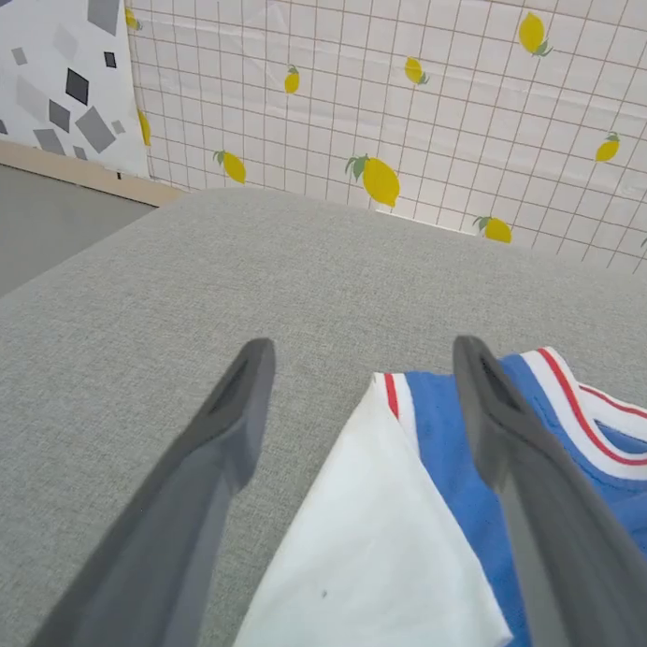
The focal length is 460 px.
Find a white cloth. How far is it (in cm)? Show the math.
Position in the image: (361, 609)
Endpoints: (293, 519), (511, 636)
Apparent size = √((511 - 293)² + (636 - 519)²) = 247 px
Actual size ≈ 8.3 cm
Distance from the camera = focal length · actual size / apparent size = 460 · 8.3 / 247 = 15.5 cm
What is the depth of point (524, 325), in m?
0.298
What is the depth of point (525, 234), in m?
0.891
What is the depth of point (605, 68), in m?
0.708
